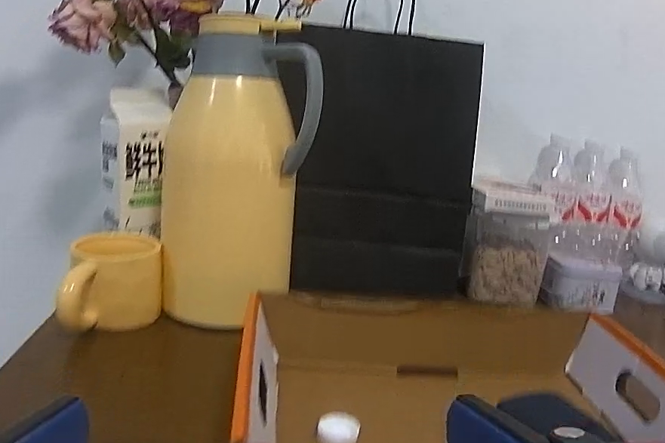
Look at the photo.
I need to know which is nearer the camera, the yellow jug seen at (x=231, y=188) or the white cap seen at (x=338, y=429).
The white cap, by the look of it.
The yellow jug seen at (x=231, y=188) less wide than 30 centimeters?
Yep.
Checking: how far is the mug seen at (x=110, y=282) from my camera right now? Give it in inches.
I'd estimate 20.8 inches.
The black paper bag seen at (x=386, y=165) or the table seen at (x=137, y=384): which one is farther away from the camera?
My answer is the black paper bag.
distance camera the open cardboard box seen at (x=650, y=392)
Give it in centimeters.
Estimated at 36.5 centimeters.
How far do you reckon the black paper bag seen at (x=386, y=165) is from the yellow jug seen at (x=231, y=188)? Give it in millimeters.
About 226 millimeters, straight-line.
